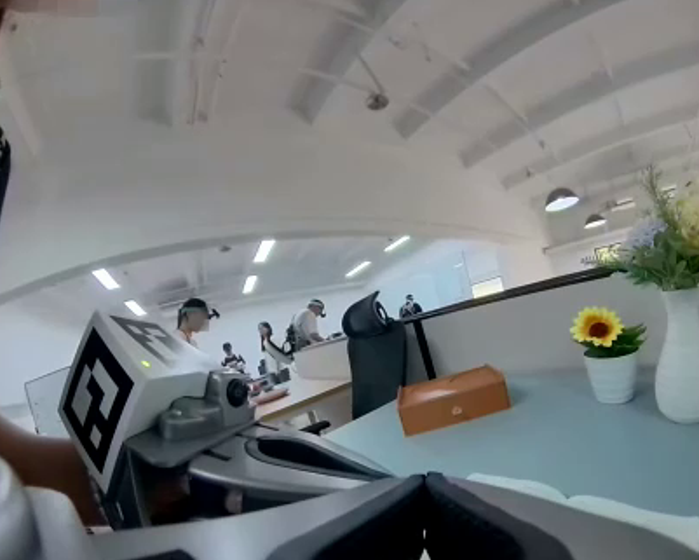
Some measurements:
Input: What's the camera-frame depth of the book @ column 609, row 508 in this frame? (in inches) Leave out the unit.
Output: 4.1
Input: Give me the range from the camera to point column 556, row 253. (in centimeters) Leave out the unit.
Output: 455.7
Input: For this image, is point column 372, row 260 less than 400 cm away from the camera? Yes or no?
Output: no
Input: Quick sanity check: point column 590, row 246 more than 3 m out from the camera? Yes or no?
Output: yes
